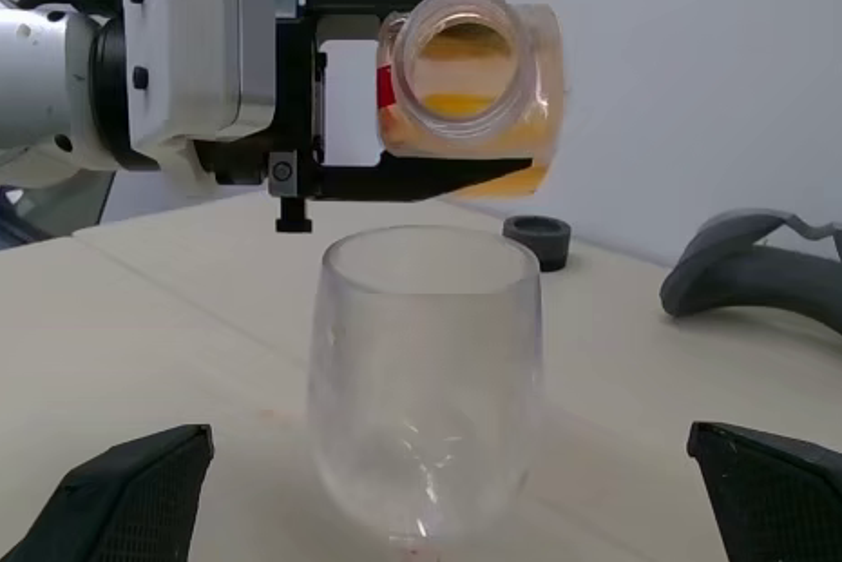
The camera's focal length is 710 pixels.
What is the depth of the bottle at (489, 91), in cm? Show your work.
True size ≈ 5.3 cm
Edges: (377, 91), (564, 91)
Size in pixels = 564 − 377 = 187 px
Depth = focal length × true size ÷ size in pixels = 710 × 5.3 ÷ 187 = 20.1 cm
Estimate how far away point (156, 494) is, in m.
0.08
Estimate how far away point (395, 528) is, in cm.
20.5
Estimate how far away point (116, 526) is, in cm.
7.0
